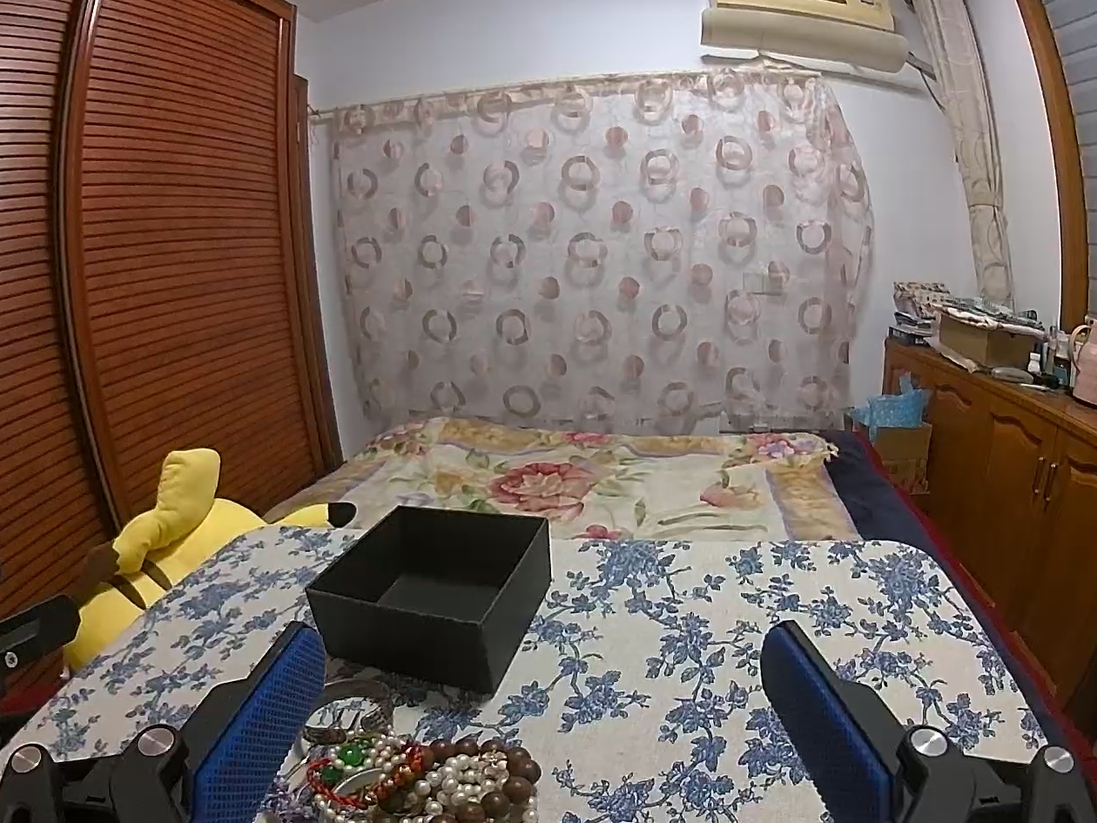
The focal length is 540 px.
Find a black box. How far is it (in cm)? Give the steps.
Location: (427, 592)
Edges: (331, 562), (536, 612)
Size in pixels = √((536 - 331)² + (612 - 562)²) = 211 px
True size ≈ 14.7 cm
Depth = focal length · true size / size in pixels = 540 · 14.7 / 211 = 37.6 cm
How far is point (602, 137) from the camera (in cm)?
184.4
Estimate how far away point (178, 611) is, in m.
0.388
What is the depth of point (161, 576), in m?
0.606
